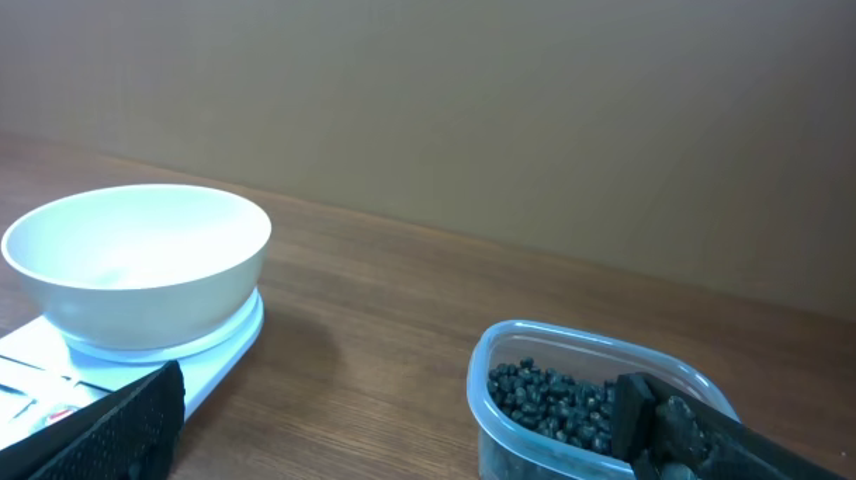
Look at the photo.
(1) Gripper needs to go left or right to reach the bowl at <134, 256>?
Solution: Left
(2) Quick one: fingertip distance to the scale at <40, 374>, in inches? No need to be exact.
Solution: 13 in
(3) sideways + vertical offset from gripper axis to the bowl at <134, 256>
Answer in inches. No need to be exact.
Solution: Left 9 in / down 4 in
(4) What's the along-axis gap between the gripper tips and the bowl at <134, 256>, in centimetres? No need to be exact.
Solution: 27 cm
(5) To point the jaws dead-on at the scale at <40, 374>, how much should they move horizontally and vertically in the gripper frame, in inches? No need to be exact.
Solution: Left 9 in / down 5 in
